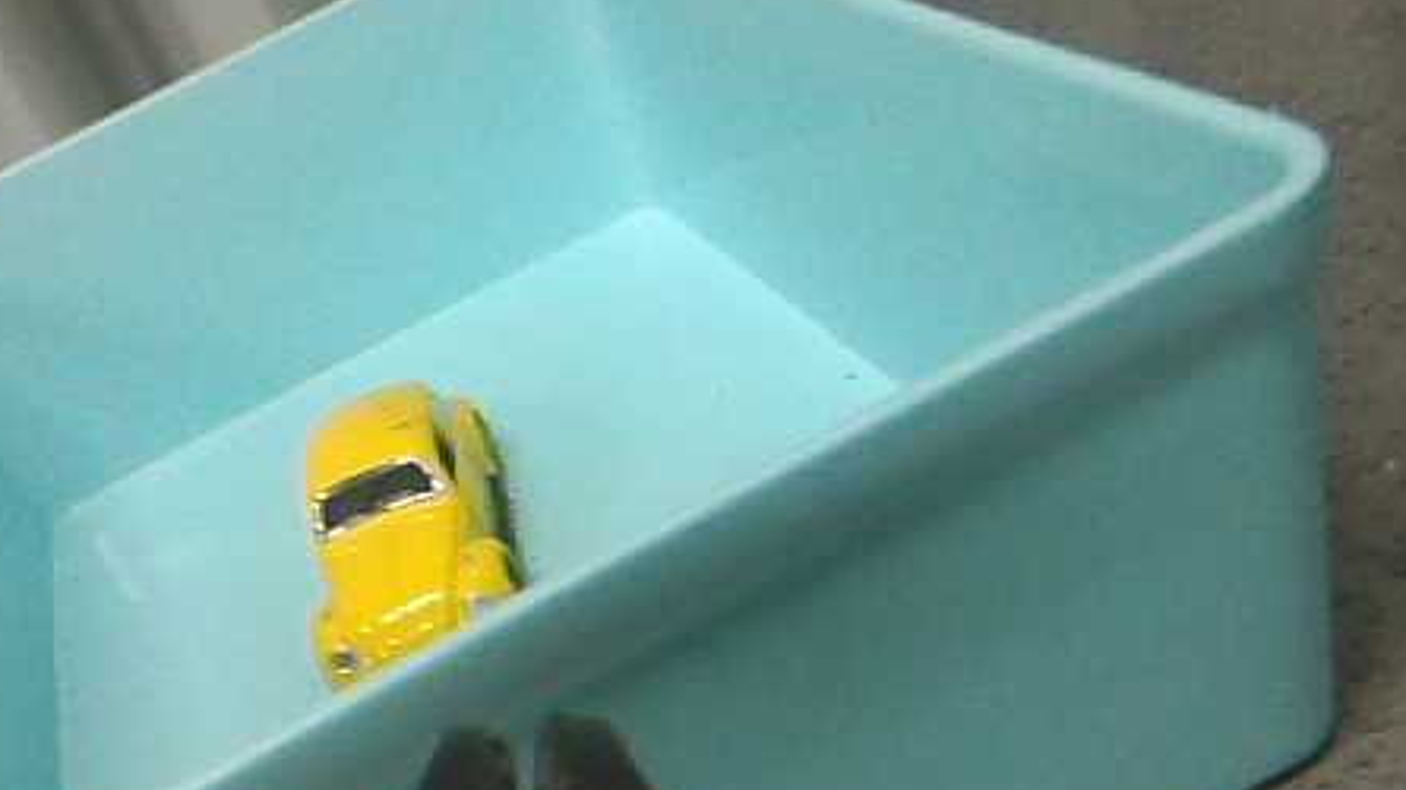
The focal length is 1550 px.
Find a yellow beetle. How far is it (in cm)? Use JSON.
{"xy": [406, 507], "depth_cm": 34.0}
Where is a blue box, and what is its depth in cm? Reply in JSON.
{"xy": [870, 323], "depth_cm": 35.4}
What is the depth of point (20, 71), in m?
0.588
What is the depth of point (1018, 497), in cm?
19.3
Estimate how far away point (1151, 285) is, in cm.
18.3
